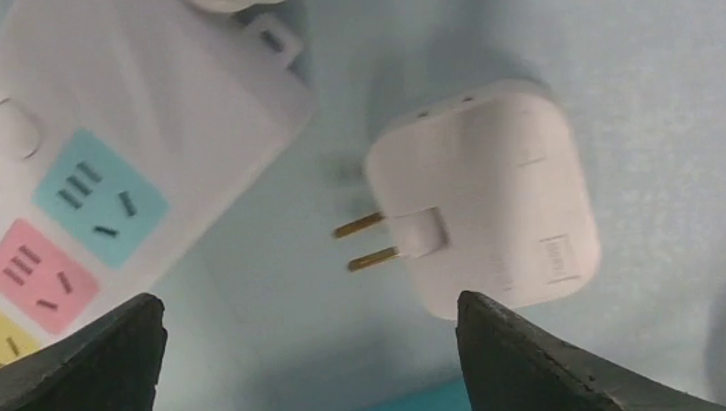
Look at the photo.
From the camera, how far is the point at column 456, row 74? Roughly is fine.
Around 7 in

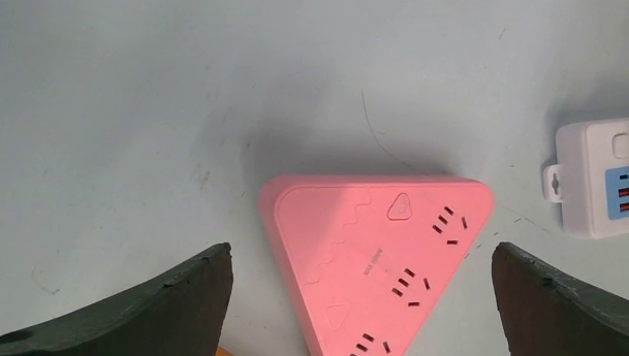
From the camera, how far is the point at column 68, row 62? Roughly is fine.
Around 10 in

